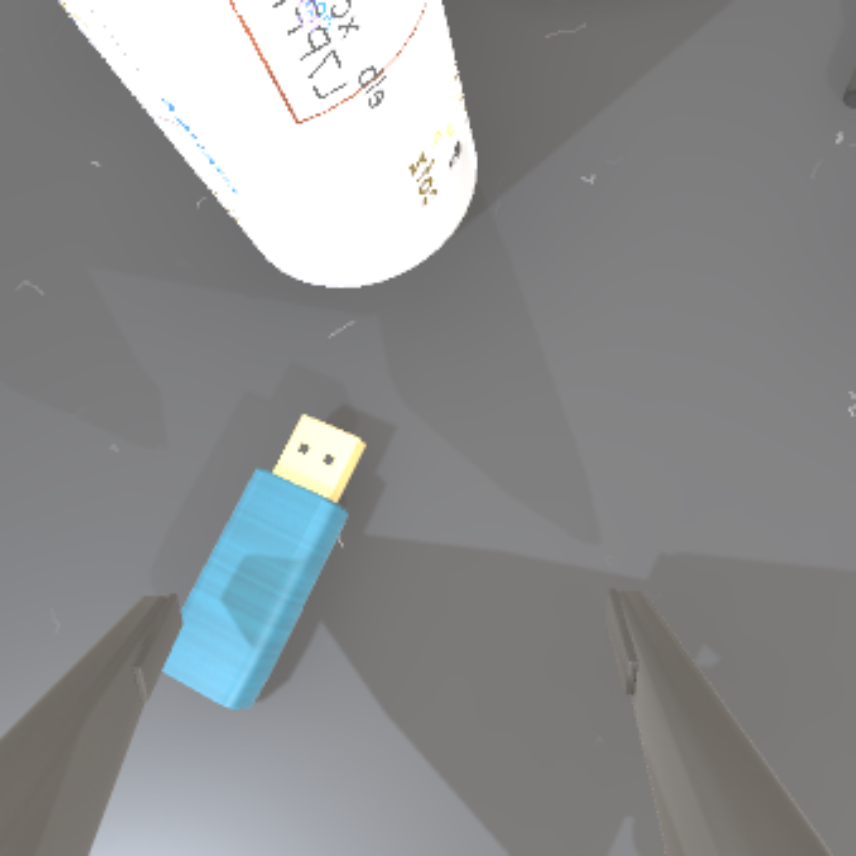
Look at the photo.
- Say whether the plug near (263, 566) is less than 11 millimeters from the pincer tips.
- no
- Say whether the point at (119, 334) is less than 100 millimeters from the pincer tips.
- yes
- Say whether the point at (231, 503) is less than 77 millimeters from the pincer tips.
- yes
